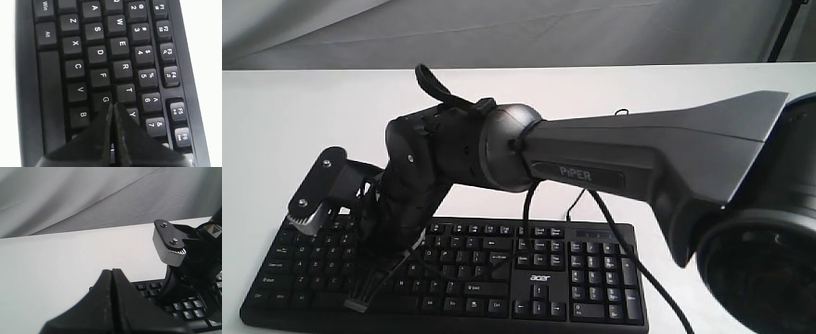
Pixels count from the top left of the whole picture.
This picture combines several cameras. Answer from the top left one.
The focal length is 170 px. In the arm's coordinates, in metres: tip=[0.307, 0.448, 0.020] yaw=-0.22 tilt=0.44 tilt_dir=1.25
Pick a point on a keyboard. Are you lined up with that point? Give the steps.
Keyboard: pixel (101, 52)
Where the gripper would land: (111, 121)
Gap right in the image ≈ -0.009 m
Gap up in the image ≈ 0.054 m
Image right, in the arm's axes = (cos(yaw), sin(yaw)) = (cos(-0.22), sin(-0.22)) = (0.976, -0.218)
Image up, in the arm's axes = (-sin(yaw), cos(yaw)) = (0.218, 0.976)
Move = gap right × image right + gap up × image up = -0.009 × (0.976, -0.218) + 0.054 × (0.218, 0.976) = (0.003, 0.055) m
Target = tip + move = (0.307, 0.448) + (0.003, 0.055) = (0.310, 0.503) m
Distance to move = √(0.003² + 0.055²) = 0.055 m
Lined up (within 0.02 m)? 0.055 ≥ 0.02, so no
